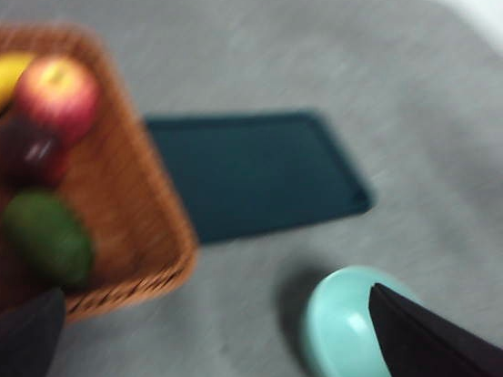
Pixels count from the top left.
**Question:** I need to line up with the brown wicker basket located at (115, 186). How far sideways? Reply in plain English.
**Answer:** The side offset from the fingertips to the brown wicker basket located at (115, 186) works out to 0.095 metres left.

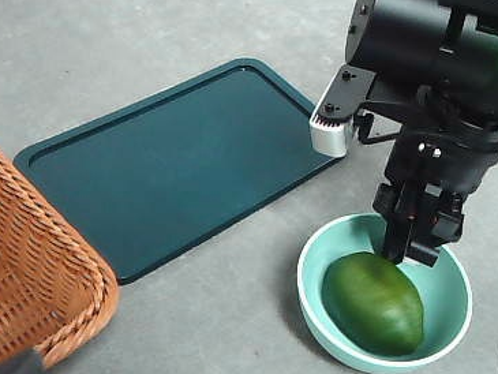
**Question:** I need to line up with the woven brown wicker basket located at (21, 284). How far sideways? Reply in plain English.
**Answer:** The side offset from the fingertips to the woven brown wicker basket located at (21, 284) works out to 0.182 metres left.

